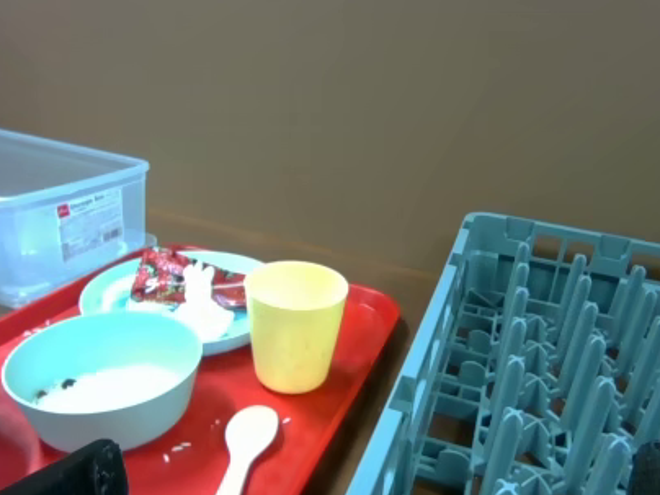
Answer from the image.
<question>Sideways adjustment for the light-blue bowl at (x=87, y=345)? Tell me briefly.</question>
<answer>213 millimetres to the left, approximately.</answer>
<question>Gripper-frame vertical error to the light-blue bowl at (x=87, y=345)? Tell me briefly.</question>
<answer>Move 136 millimetres down.</answer>
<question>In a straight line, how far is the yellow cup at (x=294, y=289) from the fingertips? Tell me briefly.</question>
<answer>roughly 328 millimetres</answer>
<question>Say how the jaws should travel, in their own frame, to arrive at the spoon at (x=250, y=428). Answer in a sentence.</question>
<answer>Move 88 millimetres to the left, 172 millimetres down and 208 millimetres forward.</answer>
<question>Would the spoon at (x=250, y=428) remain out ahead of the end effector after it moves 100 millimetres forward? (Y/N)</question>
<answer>Y.</answer>
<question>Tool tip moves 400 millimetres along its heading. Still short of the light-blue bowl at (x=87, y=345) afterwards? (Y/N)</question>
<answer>N.</answer>
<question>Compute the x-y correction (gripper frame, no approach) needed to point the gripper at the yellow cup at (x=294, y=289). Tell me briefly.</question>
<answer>Go 68 millimetres to the left and 113 millimetres down.</answer>
